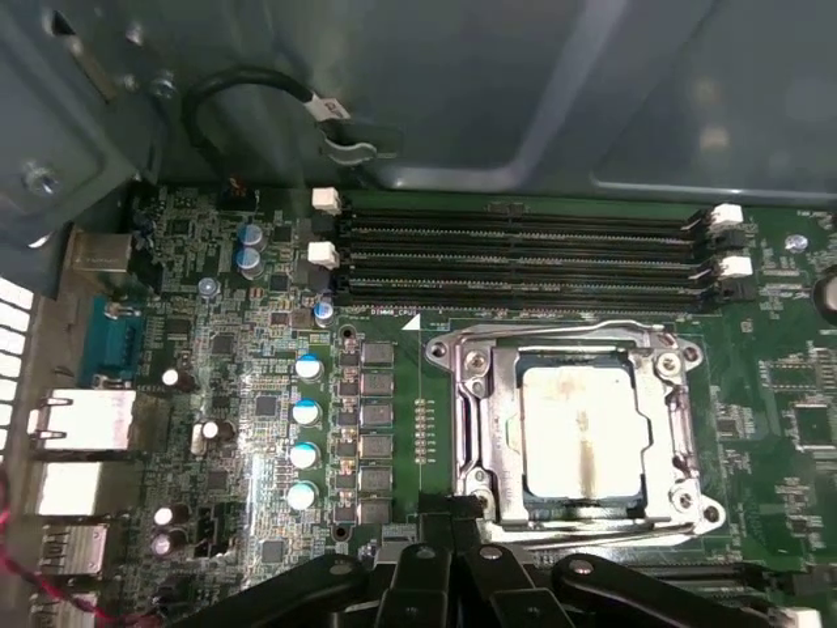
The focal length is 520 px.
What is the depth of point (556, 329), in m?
0.189
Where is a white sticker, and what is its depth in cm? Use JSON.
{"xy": [321, 107], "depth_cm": 16.0}
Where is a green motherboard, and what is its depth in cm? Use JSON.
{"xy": [763, 389], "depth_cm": 19.4}
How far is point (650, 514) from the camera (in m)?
0.173
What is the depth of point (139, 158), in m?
0.147
